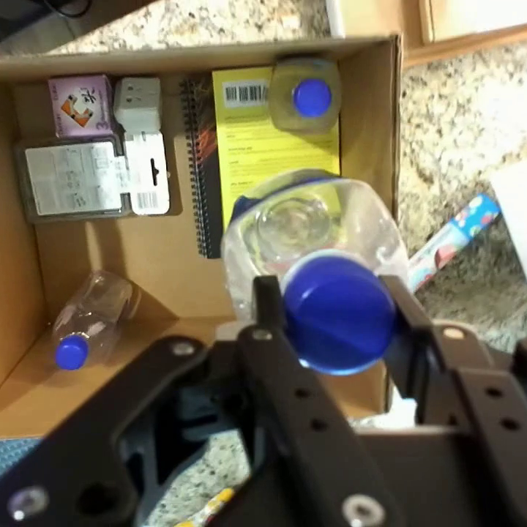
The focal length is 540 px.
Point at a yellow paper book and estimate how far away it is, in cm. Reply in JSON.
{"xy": [262, 151], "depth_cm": 61.0}
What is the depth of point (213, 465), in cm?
65.4
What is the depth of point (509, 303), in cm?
70.0
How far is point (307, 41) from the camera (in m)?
0.402
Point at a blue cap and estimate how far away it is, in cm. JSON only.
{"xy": [339, 306], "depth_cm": 15.1}
